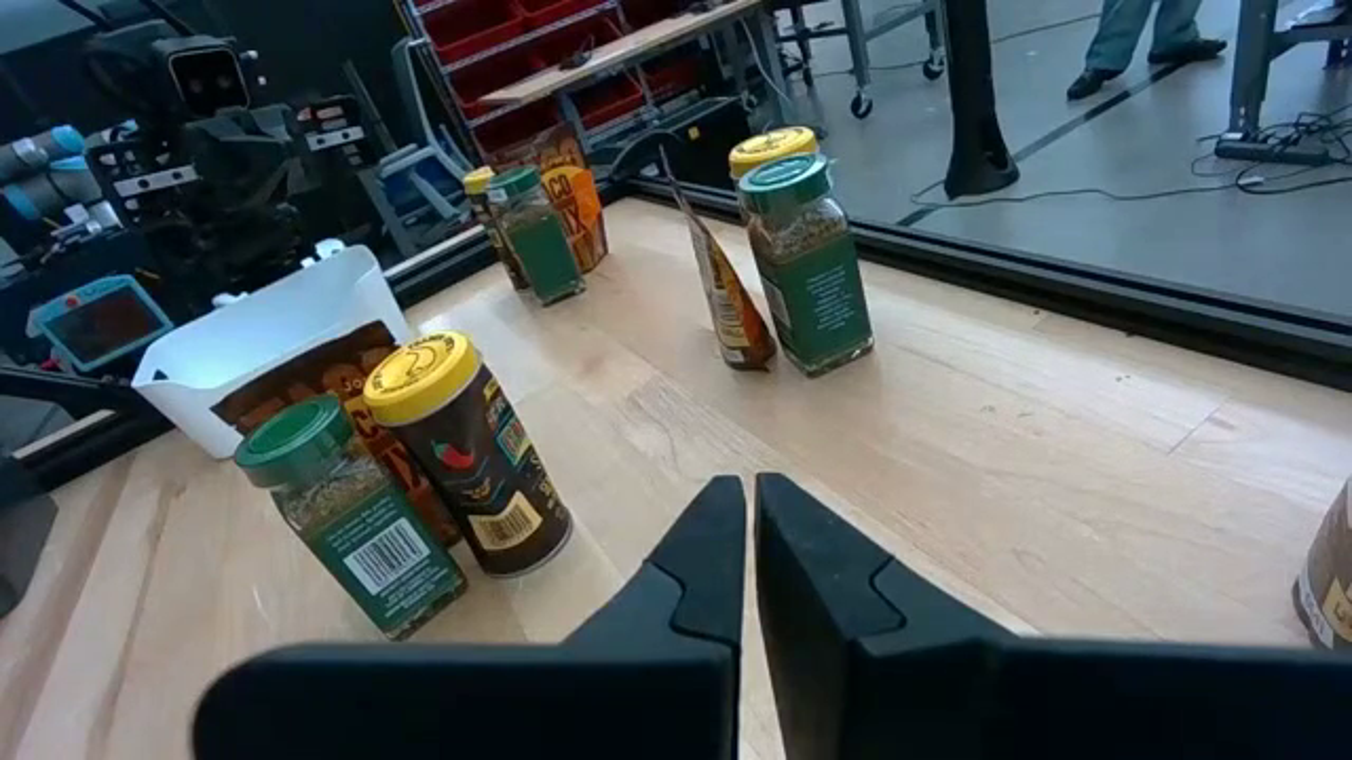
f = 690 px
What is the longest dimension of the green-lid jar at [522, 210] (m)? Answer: About 0.108 m, I think.
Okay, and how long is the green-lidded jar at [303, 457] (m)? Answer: Looks like 0.110 m.
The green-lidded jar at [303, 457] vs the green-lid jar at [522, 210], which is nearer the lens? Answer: The green-lidded jar is the nearer one.
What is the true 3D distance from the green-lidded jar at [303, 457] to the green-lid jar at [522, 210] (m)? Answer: Just about 0.323 m.
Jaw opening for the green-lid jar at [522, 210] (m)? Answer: Around 0.044 m, I'd say.
